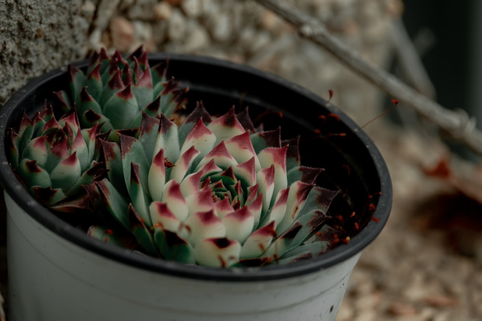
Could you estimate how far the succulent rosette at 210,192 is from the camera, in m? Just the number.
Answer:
0.23
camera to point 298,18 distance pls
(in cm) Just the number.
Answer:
35
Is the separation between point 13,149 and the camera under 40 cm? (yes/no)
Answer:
yes
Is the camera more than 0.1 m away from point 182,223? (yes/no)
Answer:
yes
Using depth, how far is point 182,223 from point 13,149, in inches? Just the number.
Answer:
2
